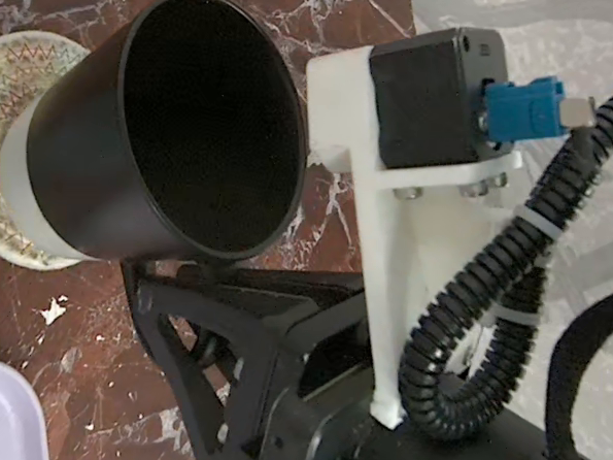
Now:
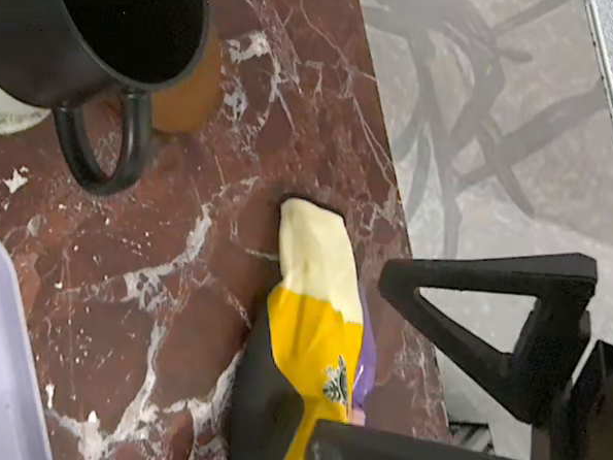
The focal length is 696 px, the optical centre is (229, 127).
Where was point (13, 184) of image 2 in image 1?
[50, 315]
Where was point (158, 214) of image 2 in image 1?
hidden
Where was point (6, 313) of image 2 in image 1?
out of view
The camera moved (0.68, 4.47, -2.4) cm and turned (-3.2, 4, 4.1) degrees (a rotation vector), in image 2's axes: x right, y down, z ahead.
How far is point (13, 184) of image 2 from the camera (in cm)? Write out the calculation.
Same point in image 1: (50, 315)
Lens distortion: small, but non-square pixels can throw off triangulation
Depth ≈ 35.0 cm
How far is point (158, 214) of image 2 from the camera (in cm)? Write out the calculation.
Same point in image 1: hidden, so can't triangulate
Depth ≈ 42.0 cm
